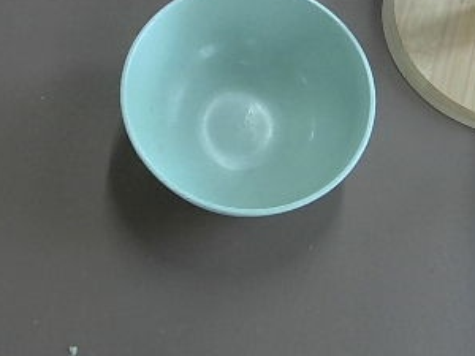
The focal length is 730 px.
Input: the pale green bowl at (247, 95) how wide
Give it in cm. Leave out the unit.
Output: 13.2
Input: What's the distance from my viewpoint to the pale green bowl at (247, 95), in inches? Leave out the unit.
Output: 17.0
